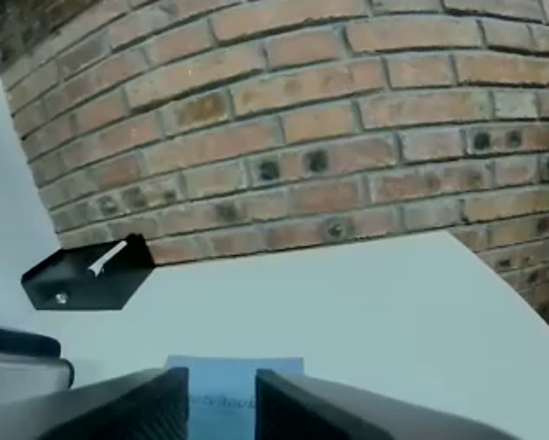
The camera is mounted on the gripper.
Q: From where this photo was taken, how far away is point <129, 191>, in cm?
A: 43.9 centimeters
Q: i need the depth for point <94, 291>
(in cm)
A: 34.4 centimeters
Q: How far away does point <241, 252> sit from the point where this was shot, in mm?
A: 472 millimeters
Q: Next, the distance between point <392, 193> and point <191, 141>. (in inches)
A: 13.3 inches
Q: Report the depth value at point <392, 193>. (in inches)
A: 16.9 inches
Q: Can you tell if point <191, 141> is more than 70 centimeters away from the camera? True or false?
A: false
